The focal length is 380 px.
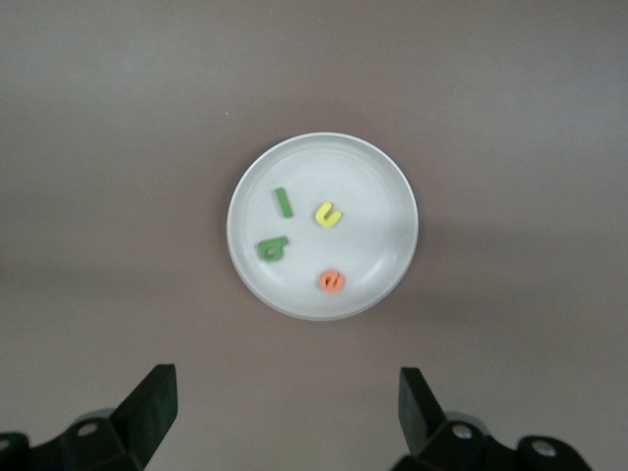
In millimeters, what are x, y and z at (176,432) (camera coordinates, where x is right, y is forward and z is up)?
(-177, 474, -246)

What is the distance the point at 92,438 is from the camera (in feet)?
0.332

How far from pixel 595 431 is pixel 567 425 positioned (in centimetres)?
4.0

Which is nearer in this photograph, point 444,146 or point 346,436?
point 444,146

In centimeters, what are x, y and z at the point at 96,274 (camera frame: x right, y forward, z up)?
(-24.5, 42.0, -4.1)

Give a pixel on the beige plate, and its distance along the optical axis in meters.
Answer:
(377, 186), 0.403 meters

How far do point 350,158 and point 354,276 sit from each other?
132 mm

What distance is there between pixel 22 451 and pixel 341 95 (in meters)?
0.366

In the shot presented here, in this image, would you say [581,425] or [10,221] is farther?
[581,425]

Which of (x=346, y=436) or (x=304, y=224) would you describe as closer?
(x=304, y=224)

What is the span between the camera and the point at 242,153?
0.397 metres

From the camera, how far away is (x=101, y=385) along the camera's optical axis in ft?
1.488

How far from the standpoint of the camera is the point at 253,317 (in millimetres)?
442

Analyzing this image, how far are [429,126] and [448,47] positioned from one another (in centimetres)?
7.8

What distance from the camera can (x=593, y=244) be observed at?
1.448ft

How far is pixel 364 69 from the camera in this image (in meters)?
0.383

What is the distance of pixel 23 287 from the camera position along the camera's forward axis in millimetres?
419

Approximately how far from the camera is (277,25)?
0.369m
